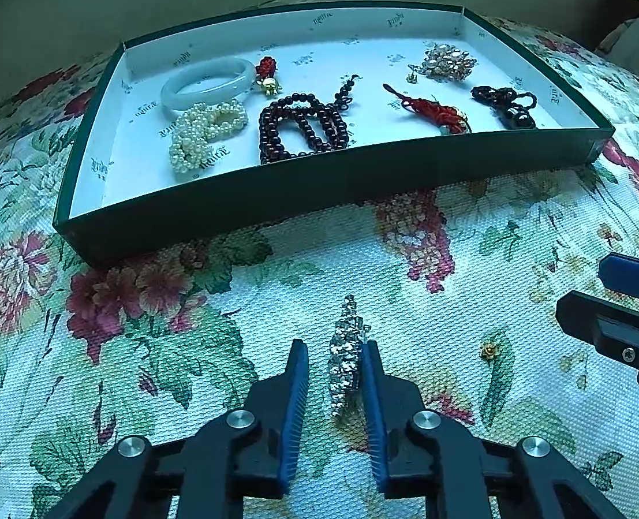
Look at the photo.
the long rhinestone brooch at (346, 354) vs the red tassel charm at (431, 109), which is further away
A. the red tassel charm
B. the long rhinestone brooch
A
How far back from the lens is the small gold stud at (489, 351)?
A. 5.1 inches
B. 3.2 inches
A
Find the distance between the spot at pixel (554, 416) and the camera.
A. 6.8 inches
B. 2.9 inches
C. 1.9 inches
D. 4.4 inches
D
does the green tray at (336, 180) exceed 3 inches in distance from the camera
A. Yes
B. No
A
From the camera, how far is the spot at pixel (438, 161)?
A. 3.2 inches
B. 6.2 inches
B
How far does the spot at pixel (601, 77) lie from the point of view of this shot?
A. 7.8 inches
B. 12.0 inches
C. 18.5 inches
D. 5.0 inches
B
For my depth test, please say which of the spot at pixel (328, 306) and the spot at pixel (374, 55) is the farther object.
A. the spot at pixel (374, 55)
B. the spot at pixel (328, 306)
A
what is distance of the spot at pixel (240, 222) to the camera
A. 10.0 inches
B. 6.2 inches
B
